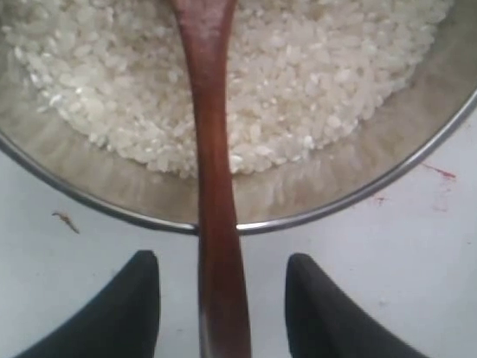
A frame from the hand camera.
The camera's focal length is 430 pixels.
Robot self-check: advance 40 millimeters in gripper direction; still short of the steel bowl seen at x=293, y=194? No.
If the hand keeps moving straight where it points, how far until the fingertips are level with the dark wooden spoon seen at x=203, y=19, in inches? Approximately 0.2 inches.
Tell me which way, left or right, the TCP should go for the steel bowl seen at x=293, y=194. Right.
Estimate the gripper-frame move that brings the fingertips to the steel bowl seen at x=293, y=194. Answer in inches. 0.9 inches right, 1.0 inches up, 0.8 inches forward.
